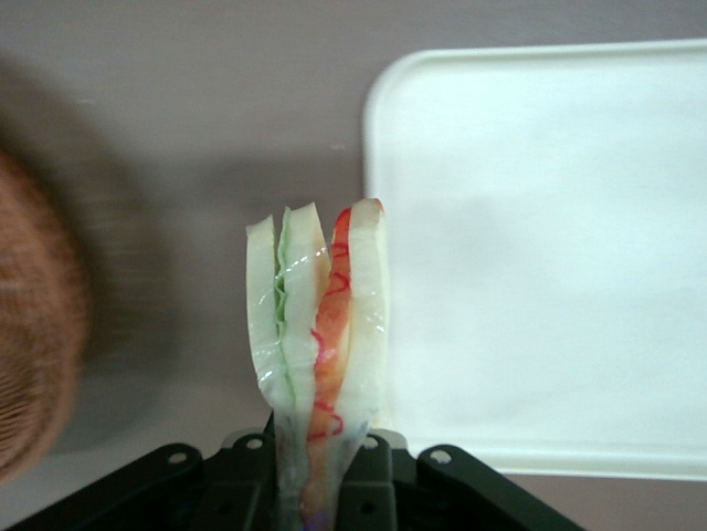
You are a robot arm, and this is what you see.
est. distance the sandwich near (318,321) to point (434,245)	6.1in.
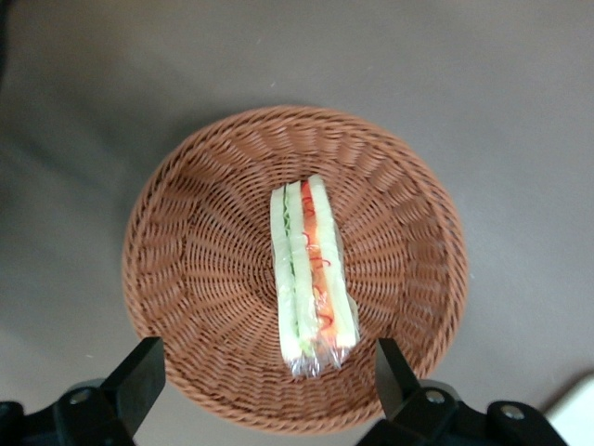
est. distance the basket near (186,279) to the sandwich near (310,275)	6.2in.
